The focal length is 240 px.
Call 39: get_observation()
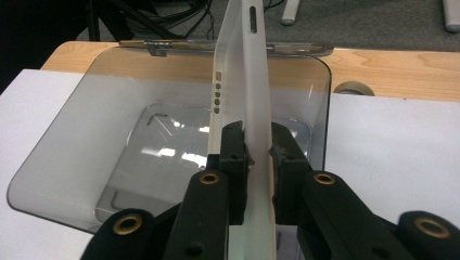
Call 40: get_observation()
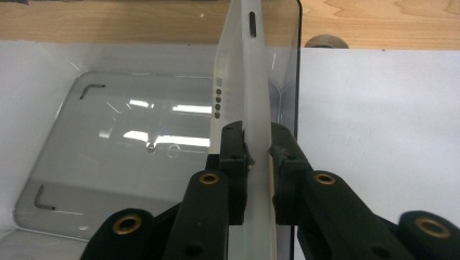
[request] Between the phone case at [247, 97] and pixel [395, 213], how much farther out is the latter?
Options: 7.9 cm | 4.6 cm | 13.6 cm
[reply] 7.9 cm
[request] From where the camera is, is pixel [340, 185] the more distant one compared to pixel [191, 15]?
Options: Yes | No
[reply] No
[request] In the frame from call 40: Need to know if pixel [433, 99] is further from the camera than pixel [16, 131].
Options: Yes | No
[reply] No
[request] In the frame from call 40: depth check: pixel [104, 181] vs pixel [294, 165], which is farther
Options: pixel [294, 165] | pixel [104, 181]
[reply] pixel [104, 181]
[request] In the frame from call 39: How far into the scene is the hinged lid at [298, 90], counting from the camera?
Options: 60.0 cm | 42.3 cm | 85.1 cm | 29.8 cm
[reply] 29.8 cm
